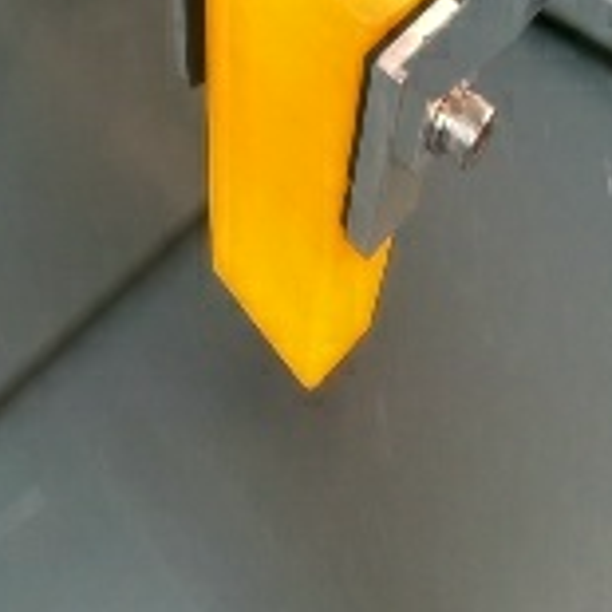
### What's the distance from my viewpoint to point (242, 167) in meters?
0.155 metres

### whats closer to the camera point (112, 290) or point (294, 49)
Point (294, 49)

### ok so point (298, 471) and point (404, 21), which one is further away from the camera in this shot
Point (298, 471)

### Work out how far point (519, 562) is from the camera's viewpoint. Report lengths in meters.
0.191 metres

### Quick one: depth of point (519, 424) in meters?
0.211 metres

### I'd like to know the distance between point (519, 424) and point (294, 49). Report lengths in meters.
0.132 metres

